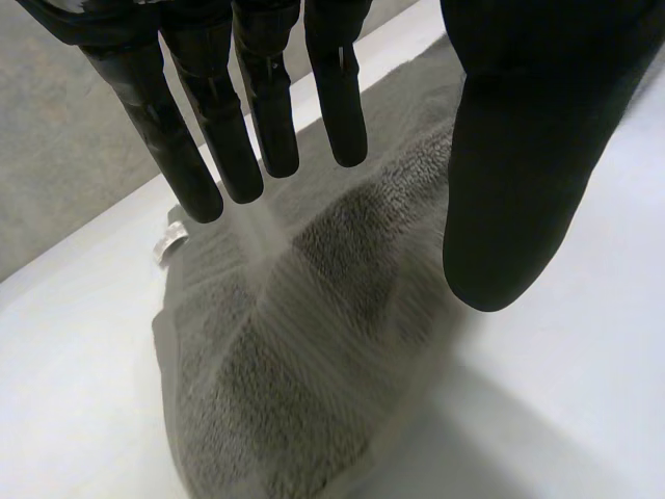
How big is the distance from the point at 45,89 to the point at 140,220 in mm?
236

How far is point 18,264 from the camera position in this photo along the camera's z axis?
62.8cm

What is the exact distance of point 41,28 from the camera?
0.56 m

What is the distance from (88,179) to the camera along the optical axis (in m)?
0.64

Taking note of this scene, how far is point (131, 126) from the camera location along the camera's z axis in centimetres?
64.3

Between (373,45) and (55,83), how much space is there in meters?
0.51

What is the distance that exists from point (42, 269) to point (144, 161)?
0.732 ft

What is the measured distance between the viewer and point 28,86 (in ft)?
1.86

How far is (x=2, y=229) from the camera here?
0.61m

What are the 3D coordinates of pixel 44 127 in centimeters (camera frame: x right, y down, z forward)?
(-42.3, -18.4, 59.0)

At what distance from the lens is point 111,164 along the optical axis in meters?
0.65

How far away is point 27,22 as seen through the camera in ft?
1.79

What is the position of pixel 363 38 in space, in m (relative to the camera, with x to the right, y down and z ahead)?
(0.056, -0.405, 0.767)
